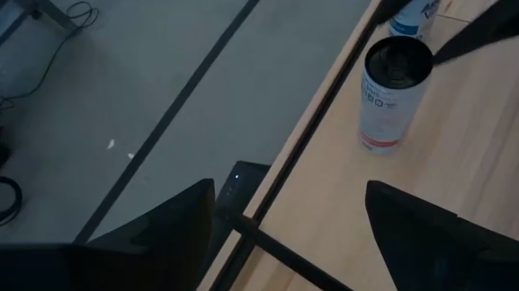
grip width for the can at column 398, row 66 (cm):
5.3
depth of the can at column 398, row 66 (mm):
242
